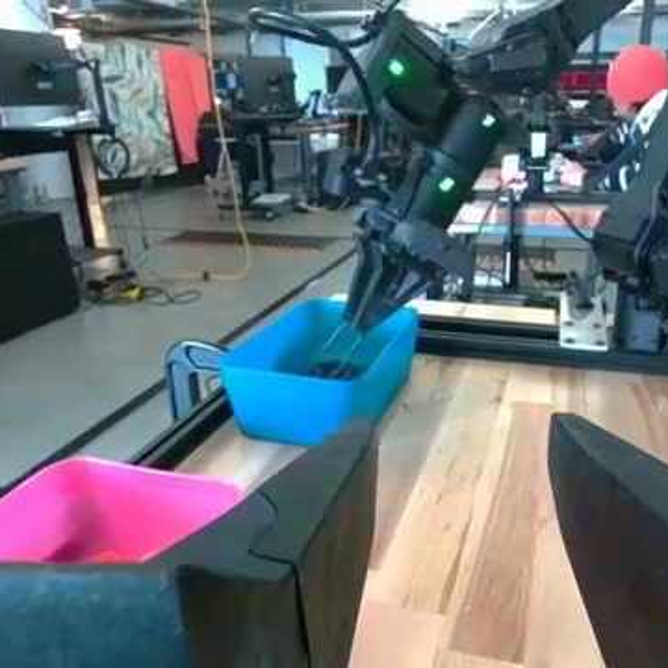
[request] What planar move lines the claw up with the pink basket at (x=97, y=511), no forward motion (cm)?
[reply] 20.0 centimeters to the left and 16.2 centimeters down
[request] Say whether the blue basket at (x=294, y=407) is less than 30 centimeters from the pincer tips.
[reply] no
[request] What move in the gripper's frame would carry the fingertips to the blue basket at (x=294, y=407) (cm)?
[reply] 10.7 centimeters to the left, 15.6 centimeters down and 32.8 centimeters forward
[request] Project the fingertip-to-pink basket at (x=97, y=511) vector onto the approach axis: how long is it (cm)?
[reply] 20.2 centimeters
